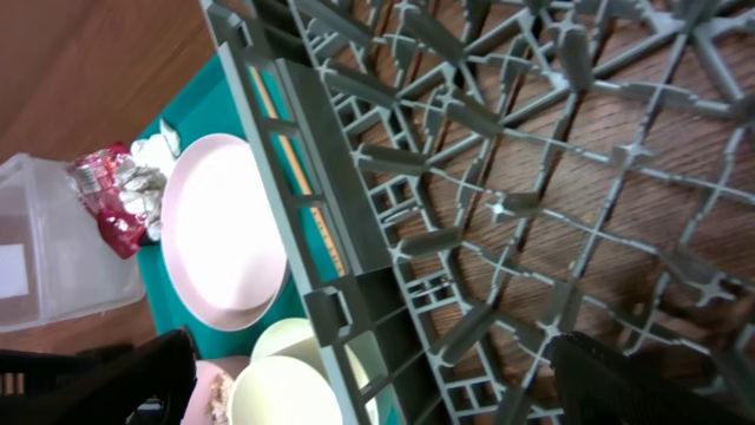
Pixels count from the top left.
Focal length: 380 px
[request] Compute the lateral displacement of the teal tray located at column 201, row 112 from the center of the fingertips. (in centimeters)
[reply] Left 18.4 centimeters.
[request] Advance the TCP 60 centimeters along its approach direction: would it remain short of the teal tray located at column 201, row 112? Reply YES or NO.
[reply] NO.
